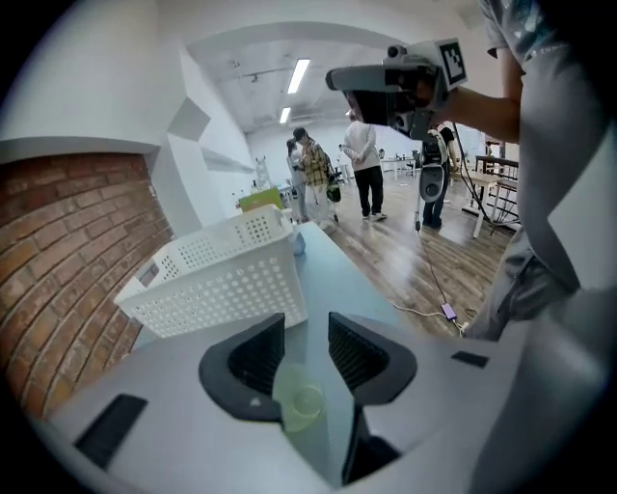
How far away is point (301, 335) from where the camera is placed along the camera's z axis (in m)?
0.270

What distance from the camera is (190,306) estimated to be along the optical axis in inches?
7.17

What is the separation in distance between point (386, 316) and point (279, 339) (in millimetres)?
267

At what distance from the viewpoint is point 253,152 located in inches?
186.15

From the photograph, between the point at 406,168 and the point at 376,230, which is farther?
the point at 406,168

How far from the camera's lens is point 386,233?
1998mm

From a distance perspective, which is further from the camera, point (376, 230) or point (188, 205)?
point (376, 230)

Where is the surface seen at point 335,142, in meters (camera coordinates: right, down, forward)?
(1.045, -4.017, 4.933)

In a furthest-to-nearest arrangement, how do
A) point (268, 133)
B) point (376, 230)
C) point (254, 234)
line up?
point (268, 133) → point (376, 230) → point (254, 234)

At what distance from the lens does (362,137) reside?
1705 millimetres

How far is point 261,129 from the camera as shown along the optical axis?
14.322 feet

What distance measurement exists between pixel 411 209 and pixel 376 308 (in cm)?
295.5

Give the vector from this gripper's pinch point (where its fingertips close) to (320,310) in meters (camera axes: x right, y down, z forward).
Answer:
(0.018, 0.097, 0.206)

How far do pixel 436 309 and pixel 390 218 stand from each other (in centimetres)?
180.2

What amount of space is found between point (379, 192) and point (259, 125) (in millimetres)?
4844

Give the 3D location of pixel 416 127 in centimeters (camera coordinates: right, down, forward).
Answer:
(15.3, -16.7, 14.3)

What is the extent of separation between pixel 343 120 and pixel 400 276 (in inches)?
242.25

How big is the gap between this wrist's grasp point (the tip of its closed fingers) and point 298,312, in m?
0.185

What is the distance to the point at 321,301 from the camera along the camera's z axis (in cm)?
33.8

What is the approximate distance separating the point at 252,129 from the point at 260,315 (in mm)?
6225

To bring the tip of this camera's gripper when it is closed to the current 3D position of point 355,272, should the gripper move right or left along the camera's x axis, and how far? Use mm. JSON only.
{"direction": "right", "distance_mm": 123}

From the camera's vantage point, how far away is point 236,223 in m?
0.378

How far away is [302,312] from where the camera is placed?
27.9cm

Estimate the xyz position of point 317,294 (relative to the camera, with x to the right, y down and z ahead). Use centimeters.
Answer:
(2.1, 12.7, 35.8)

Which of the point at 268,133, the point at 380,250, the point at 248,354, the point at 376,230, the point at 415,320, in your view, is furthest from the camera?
the point at 268,133

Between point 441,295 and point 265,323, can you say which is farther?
point 441,295

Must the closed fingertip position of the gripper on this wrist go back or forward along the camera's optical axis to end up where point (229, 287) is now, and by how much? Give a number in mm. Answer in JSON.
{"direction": "forward", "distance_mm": 82}
